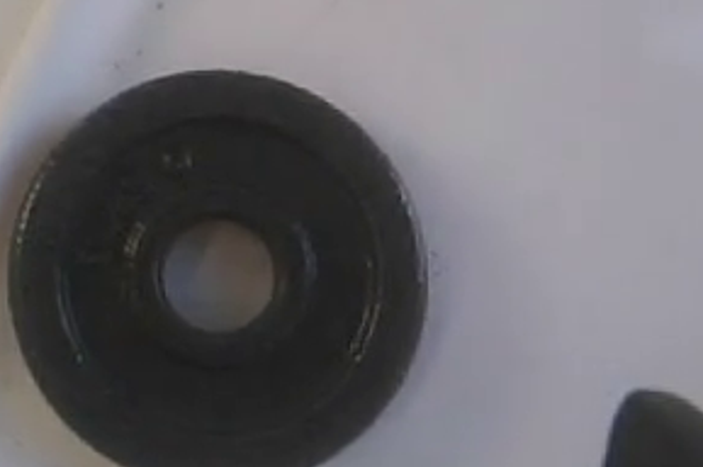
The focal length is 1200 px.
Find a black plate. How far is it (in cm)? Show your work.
Pixel: (217, 280)
Edges: (10, 279), (422, 279)
Apparent span = 422 - 10 = 412 px
Actual span: about 8.9 cm
Distance from the camera = focal length * actual span / apparent span = 1200 * 8.9 / 412 = 25.9 cm
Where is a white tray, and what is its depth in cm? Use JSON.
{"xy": [602, 88], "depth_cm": 28.5}
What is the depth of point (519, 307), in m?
0.274
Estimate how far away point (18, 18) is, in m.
0.281
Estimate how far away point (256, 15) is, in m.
0.285
